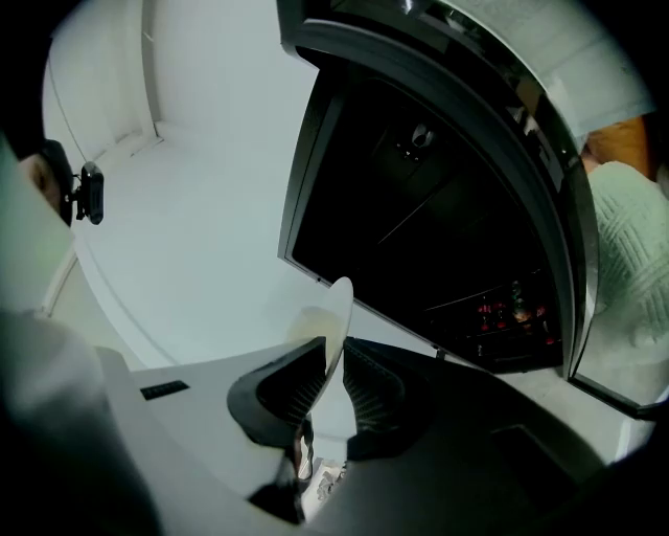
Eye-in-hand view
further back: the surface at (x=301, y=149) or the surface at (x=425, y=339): The surface at (x=425, y=339).
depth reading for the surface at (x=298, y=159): 15 centimetres.
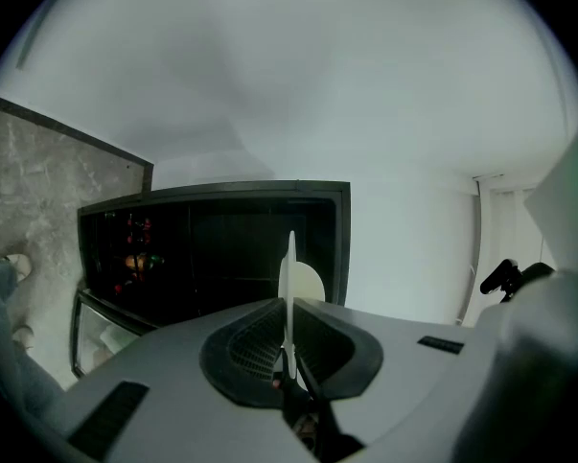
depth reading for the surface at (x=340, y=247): 28 centimetres.
